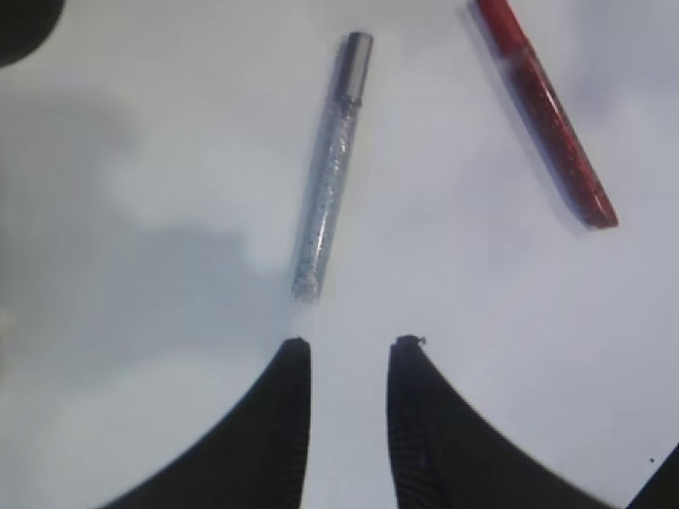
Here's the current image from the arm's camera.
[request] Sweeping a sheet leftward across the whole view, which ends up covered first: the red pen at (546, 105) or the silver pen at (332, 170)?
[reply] The red pen
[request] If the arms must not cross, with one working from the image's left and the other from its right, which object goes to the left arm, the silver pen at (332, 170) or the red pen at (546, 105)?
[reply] The silver pen
